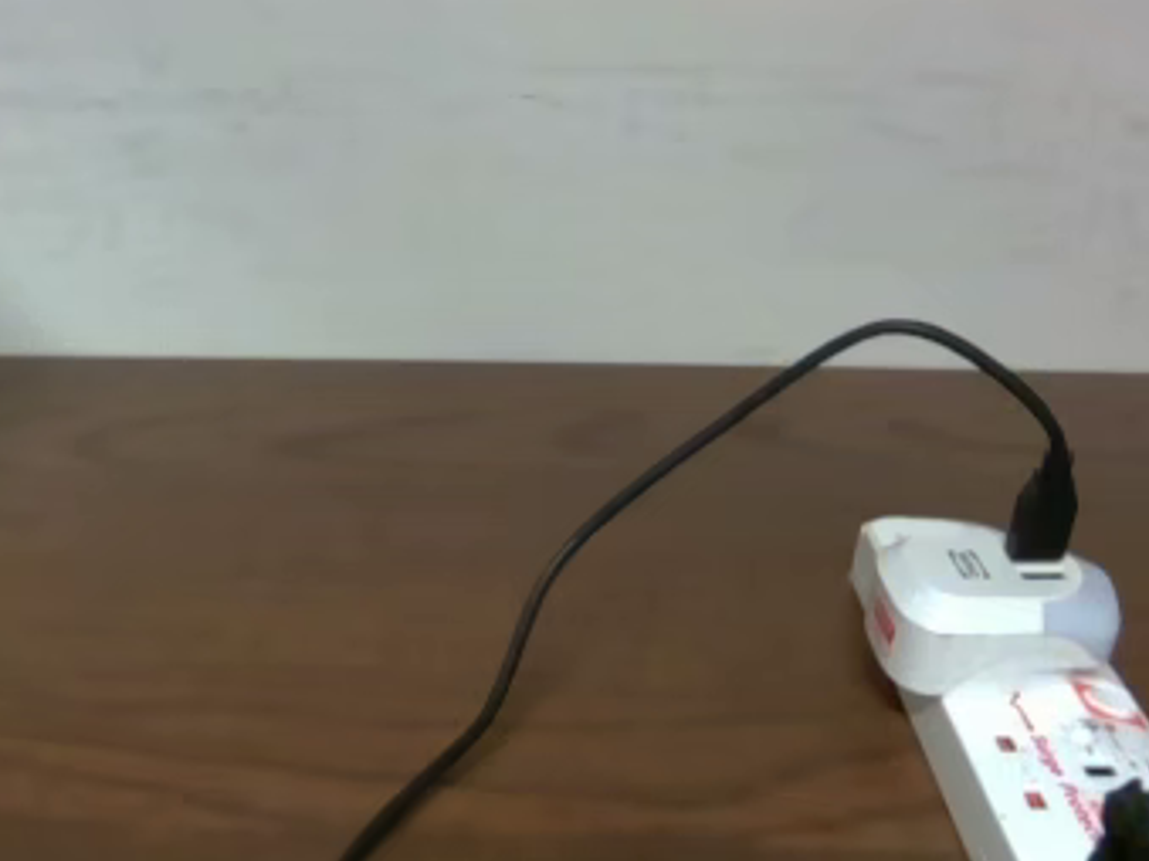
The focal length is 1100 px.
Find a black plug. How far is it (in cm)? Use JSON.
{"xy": [1038, 533], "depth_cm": 33.1}
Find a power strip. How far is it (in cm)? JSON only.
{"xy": [994, 632], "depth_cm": 32.1}
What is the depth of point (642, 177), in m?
0.56
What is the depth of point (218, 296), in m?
0.61
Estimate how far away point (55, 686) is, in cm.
37.6
